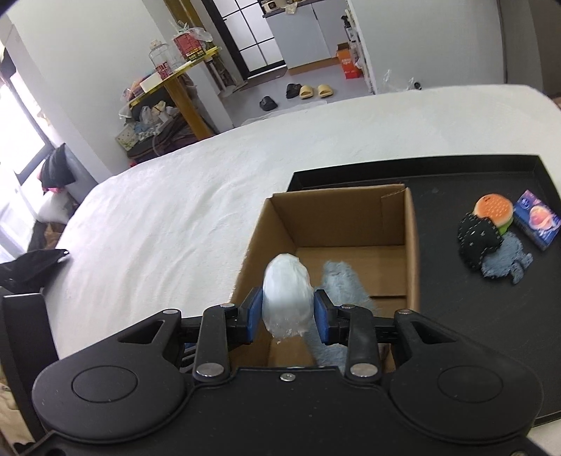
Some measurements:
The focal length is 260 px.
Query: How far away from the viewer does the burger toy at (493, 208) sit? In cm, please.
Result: 23.1
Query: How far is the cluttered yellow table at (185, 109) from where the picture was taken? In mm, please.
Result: 1054
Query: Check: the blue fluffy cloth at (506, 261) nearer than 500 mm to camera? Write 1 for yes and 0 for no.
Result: 1
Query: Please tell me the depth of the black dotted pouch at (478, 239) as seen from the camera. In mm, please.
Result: 226
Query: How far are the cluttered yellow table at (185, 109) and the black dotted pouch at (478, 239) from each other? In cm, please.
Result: 121.5
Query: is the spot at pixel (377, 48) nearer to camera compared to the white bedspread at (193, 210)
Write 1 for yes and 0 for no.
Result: 0
